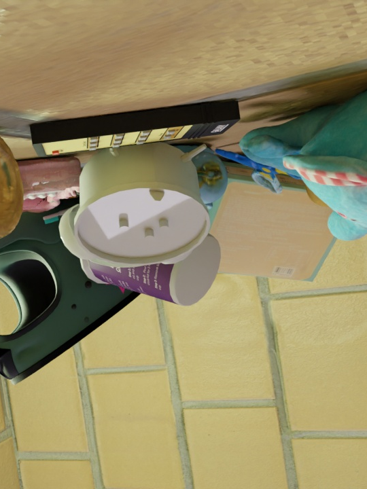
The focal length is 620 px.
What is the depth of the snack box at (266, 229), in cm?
77.3
